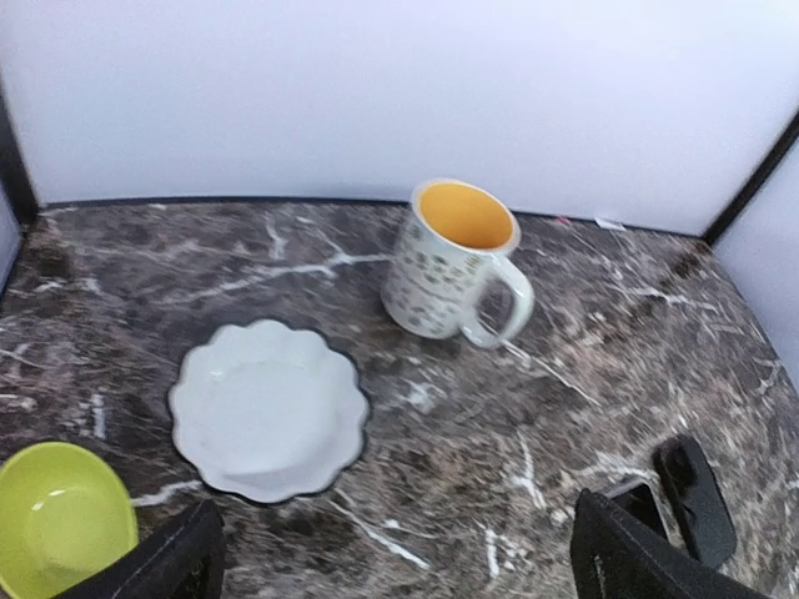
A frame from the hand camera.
Input: Based on the image, is the white mug @ (431, 267) less than 200 millimeters across?
(A) Yes
(B) No
Output: (A) Yes
Input: Looking through the camera, how would the white scalloped bowl @ (270, 408) have to move, left/right, up/down and forward/back, to end up at the white mug @ (431, 267)?
(A) left 121 millimeters, up 106 millimeters and forward 16 millimeters
(B) left 121 millimeters, down 106 millimeters and forward 16 millimeters
(C) right 121 millimeters, down 106 millimeters and forward 16 millimeters
(D) right 121 millimeters, up 106 millimeters and forward 16 millimeters
Output: (D) right 121 millimeters, up 106 millimeters and forward 16 millimeters
Input: In image coordinates, must the white scalloped bowl @ (270, 408) move up or down to reach the green bowl @ (68, 517)?
(A) up
(B) down
Output: (B) down
